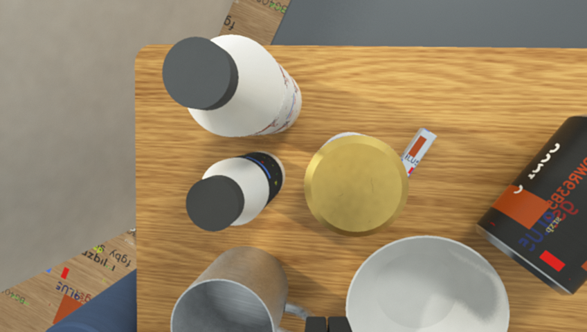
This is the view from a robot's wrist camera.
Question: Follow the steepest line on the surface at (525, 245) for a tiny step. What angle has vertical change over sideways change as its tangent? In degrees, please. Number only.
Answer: 35

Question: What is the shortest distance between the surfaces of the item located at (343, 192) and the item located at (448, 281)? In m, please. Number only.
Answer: 0.037

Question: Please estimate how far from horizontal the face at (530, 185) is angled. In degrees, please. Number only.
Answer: 70

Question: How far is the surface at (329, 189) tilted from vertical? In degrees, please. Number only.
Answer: 90

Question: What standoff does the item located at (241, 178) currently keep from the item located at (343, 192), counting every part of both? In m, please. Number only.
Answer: 0.030

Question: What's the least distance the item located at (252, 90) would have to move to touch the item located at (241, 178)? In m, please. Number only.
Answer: 0.015

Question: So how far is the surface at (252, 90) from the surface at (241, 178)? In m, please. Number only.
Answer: 0.060

